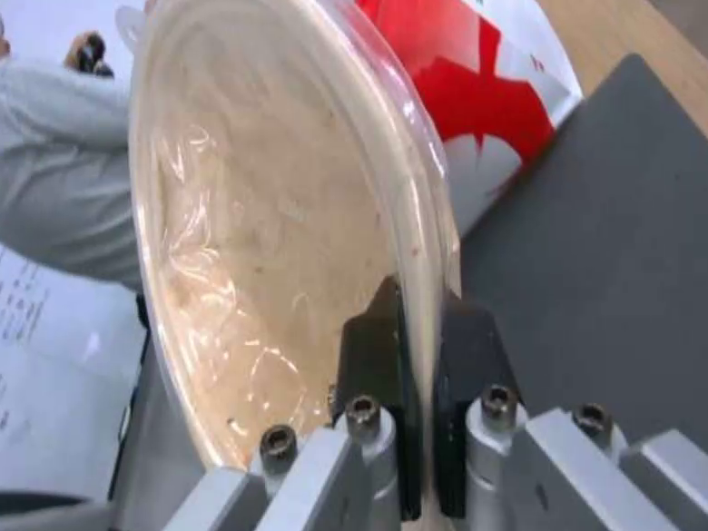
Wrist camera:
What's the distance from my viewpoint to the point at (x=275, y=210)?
0.18 meters
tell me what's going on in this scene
a gripper with black fingertips is pinching the edge of a rounded beige item covered in shiny clear plastic. behind it there's red and white packaging and a dark grey flat surface. off to the left you can see someone in grey clothing and a white surface with writing on it.
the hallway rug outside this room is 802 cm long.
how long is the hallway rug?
802 cm
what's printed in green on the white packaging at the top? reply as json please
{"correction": "the printing on the white packaging is red, not green", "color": "red"}
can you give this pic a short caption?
gripper holding a shiny, beige plastic-covered item
